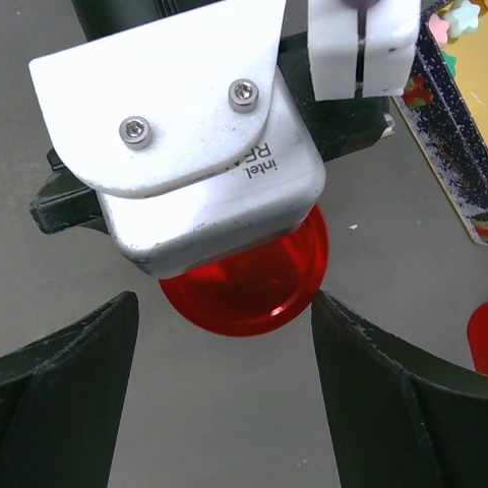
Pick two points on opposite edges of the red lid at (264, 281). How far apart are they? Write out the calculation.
Physical size ≈ 5.7 cm
Edges: (188, 319), (327, 252)
Size in the image = √((327 - 188)² + (319 - 252)²) = 154 px
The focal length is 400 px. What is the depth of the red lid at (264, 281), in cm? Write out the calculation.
Distance from the camera = focal length · physical size / size in the image = 400 · 5.7 / 154 = 14.8 cm
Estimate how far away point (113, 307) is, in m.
0.12
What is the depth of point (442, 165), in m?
0.27
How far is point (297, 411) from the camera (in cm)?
29.3
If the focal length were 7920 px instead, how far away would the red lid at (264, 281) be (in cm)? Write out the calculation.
Distance from the camera = focal length · physical size / size in the image = 7920 · 5.7 / 154 = 293.1 cm
